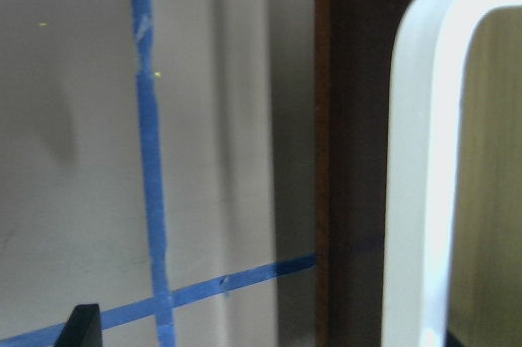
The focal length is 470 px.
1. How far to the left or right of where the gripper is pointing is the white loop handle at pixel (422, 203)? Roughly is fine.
right by 5 cm
